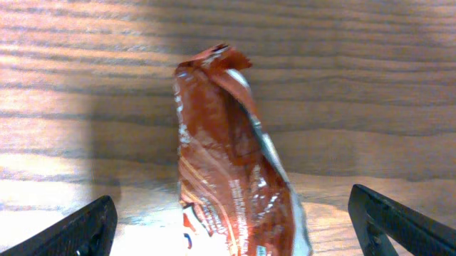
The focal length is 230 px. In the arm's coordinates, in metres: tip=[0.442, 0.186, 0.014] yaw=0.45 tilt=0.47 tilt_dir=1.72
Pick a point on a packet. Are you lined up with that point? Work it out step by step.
Packet: at (244, 220)
Where the gripper would land: (225, 211)
Gap right in the image ~ 0.007 m
Gap up in the image ~ -0.002 m
Image right, in the arm's axes = (cos(yaw), sin(yaw)) = (cos(0.45), sin(0.45)) = (0.900, 0.435)
Image up, in the arm's axes = (-sin(yaw), cos(yaw)) = (-0.435, 0.900)
Move = gap right * image right + gap up * image up = 0.007 * (0.900, 0.435) + (-0.002) * (-0.435, 0.900) = (0.007, 0.001) m
Goal = tip + move = (0.442, 0.186) + (0.007, 0.001) = (0.449, 0.187) m
Distance to move = sqrt(0.007**2 + 0.001**2) = 0.007 m
Lined up (within 0.02 m)? 0.007 < 0.02, so yes
